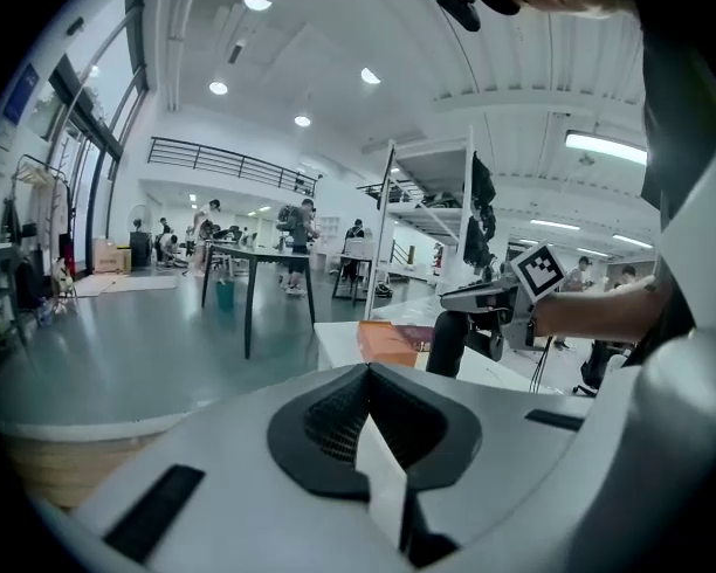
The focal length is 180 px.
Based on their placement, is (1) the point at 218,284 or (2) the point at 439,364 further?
(1) the point at 218,284

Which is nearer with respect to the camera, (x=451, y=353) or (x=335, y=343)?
(x=451, y=353)

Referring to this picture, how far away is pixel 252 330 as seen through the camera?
58.47 inches

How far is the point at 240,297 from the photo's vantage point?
2.194m

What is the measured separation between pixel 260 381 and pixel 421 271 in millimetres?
1252

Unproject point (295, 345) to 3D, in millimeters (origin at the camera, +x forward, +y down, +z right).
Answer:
(1420, 502, -529)

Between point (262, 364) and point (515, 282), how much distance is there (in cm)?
137.5

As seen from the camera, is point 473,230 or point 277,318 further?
point 277,318

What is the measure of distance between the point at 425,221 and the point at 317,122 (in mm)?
5988

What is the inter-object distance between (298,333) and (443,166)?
191.7 cm

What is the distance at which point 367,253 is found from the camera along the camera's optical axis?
258.6 cm

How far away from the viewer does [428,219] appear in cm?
129.3

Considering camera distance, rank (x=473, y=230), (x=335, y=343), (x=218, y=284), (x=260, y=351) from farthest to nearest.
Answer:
(x=218, y=284), (x=260, y=351), (x=473, y=230), (x=335, y=343)

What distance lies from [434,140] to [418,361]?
52.06 inches

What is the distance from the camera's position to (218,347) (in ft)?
3.660

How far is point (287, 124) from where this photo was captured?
443.5cm

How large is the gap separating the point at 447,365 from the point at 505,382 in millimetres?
473

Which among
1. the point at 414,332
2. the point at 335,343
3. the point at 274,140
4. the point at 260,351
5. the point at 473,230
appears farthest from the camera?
the point at 274,140

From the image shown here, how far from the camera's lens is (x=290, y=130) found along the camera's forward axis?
474.8 centimetres

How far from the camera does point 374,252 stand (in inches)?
50.64

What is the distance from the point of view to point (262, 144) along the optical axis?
4.535 m

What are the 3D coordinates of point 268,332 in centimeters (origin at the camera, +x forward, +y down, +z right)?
(152.2, 43.1, -82.7)

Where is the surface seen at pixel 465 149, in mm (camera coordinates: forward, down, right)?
(835, -871, 676)
